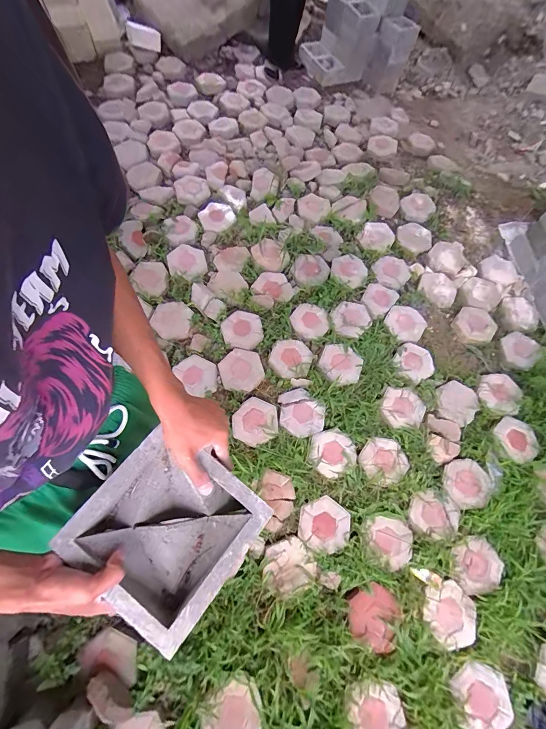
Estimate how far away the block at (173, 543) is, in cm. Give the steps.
Edges: (227, 469), (108, 605)
Physical span ~ 24.2 cm
Span in the image = sqrt((227 - 108)**2 + (605 - 469)**2) = 181 px
Focal length ~ 320 px
Distance = focal length * physical span / span in the image = 320 * 24.2 / 181 = 42.8 cm
